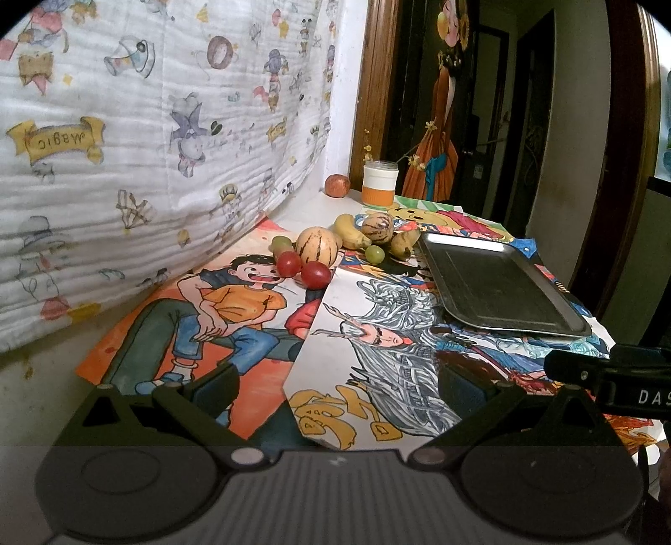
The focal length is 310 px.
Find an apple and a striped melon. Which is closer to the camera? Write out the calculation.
Apple: at (337, 185), depth ≈ 73.1 cm
Striped melon: at (318, 245), depth ≈ 35.1 cm
Compare the depths: 35.1 < 73.1
Answer: striped melon
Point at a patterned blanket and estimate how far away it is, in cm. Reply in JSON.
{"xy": [125, 146], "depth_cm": 15.8}
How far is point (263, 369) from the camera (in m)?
0.21
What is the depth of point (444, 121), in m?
1.16
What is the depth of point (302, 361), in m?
0.22
